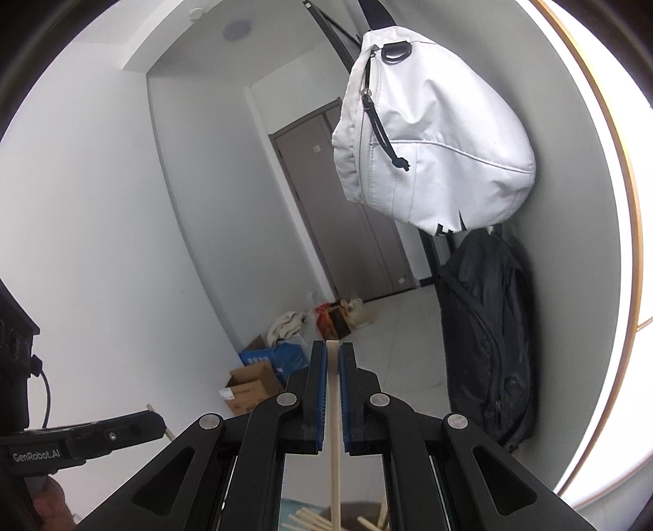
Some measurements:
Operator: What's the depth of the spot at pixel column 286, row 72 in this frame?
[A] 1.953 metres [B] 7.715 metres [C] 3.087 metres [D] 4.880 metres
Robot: [A]
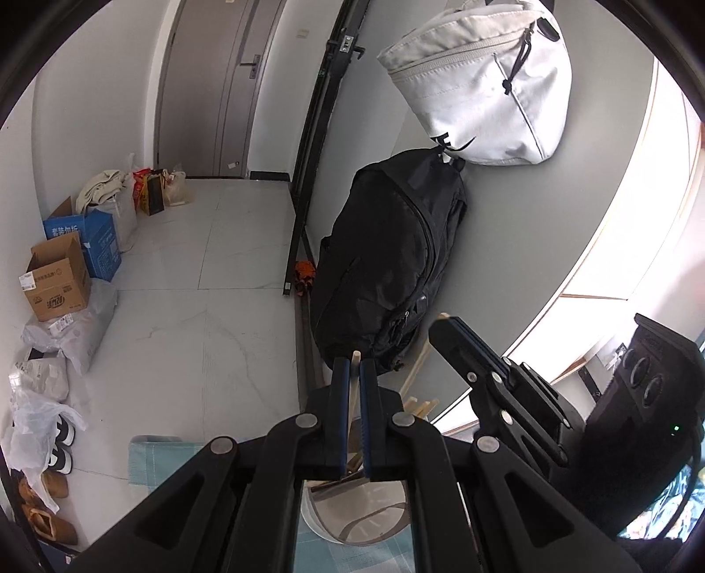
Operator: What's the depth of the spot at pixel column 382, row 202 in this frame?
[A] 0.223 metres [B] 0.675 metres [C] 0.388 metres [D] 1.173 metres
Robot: [C]
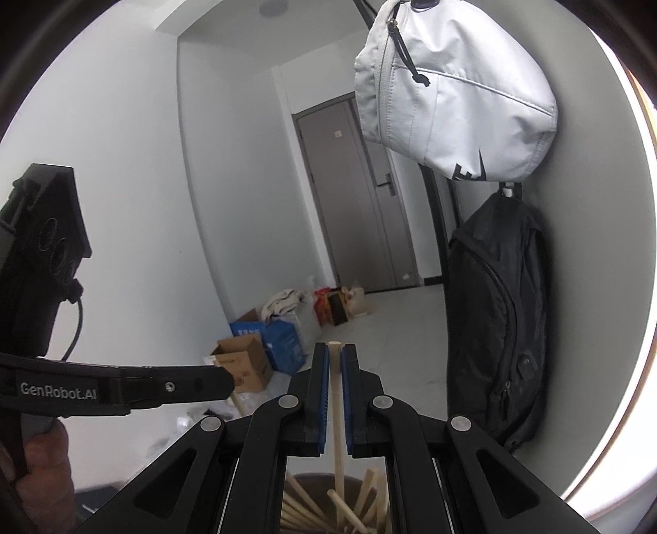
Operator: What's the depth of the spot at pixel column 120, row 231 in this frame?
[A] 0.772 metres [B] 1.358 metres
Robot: [A]
